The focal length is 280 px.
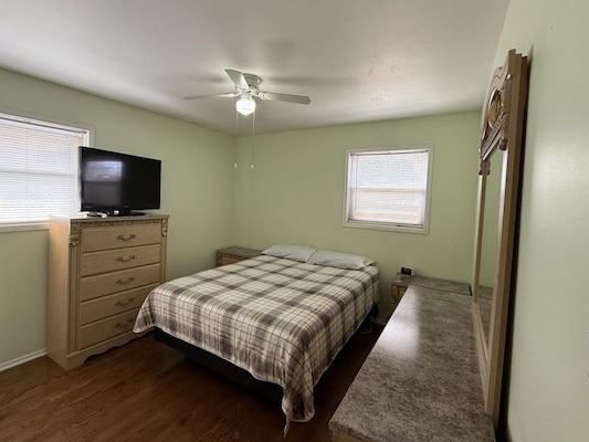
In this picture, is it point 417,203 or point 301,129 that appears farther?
point 301,129

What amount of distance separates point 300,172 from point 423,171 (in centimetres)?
159

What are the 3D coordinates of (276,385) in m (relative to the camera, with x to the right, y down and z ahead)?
(-0.12, 1.08, 1.91)

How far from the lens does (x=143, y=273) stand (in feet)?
9.48

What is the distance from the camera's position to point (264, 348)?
190 cm

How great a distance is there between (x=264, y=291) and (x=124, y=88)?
2.32 metres

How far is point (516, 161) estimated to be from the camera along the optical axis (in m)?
0.89

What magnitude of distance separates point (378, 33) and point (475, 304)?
1741mm

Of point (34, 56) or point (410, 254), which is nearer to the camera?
point (34, 56)

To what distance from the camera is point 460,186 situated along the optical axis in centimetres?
310

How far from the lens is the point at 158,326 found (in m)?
2.43

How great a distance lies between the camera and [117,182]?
9.09 ft

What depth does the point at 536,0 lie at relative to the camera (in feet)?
2.77

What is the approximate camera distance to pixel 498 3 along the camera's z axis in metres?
1.35

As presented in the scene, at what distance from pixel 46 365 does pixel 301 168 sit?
11.2 feet

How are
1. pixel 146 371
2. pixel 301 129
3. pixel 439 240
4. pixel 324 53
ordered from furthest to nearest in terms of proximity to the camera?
pixel 301 129 > pixel 439 240 > pixel 146 371 > pixel 324 53

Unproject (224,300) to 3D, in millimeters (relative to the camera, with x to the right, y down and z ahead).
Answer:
(-568, 628, 2271)

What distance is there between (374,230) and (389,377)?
2.44 meters

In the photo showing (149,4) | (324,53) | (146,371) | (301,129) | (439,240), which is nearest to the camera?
(149,4)

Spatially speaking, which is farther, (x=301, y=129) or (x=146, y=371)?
(x=301, y=129)

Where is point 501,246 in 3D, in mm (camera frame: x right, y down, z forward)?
(649, 78, 925)

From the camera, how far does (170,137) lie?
3.51 m

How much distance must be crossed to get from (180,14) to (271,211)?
9.91 feet
